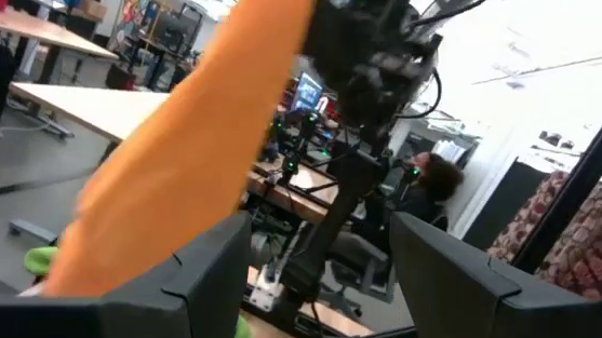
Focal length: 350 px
Need depth of the surface at [126, 53] from the camera. I need it in metres. Approximately 5.03 m.
Need the farther of the surface at [317, 191] and the surface at [71, 133] from the camera. The surface at [71, 133].
If I drew a straight line from the surface at [126, 53] to the surface at [317, 191], how long would it be? I need it in metres. Approximately 4.38 m.
Give me the depth of the surface at [34, 179]. I need it in metres. Approximately 2.32 m.
please estimate depth for the surface at [311, 48]
I need it in metres. Approximately 0.31 m.
How much distance separates the camera from the surface at [592, 271]? I need it in metres. Approximately 2.28 m.
Camera-to-surface at [316, 95] range? I need it in metres. Approximately 3.20 m.
